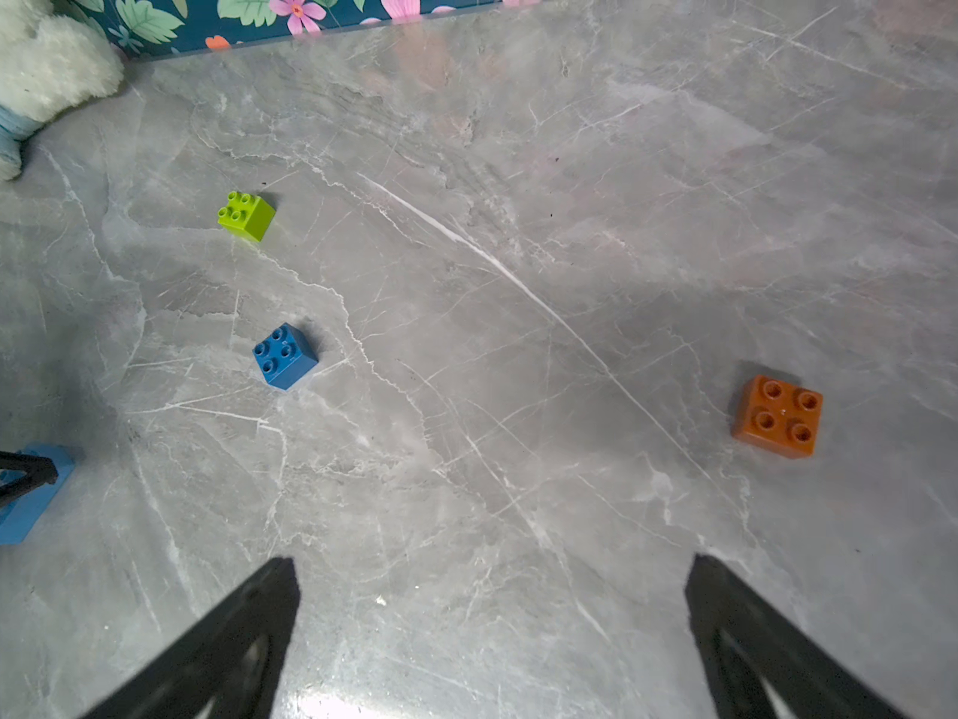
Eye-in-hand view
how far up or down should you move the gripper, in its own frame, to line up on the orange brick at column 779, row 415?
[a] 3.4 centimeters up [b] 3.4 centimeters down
[b] 3.4 centimeters down
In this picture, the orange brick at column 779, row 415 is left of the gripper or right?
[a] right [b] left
[a] right
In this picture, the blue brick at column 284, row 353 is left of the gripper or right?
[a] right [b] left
[b] left
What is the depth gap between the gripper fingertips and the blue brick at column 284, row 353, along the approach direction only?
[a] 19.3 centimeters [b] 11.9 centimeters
[a] 19.3 centimeters
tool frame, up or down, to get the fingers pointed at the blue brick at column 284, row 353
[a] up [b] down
[b] down
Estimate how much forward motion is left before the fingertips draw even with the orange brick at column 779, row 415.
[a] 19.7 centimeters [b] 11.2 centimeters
[b] 11.2 centimeters
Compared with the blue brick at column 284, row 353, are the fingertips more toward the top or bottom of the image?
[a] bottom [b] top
[a] bottom
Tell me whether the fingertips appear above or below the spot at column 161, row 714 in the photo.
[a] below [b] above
[b] above
